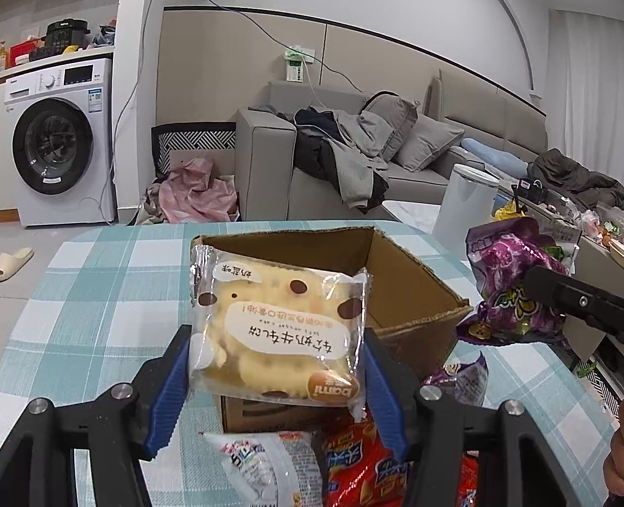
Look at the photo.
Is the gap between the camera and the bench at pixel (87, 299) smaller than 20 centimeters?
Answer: No
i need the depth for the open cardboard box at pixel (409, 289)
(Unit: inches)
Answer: About 11.3 inches.
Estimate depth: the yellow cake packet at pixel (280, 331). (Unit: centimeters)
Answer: Close to 11.3 centimeters.
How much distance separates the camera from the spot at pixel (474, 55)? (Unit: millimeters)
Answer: The camera is 2028 millimeters from the spot at pixel (474, 55).
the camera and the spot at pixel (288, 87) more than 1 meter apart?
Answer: Yes
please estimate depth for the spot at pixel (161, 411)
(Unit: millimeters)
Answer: Close to 69 millimeters.
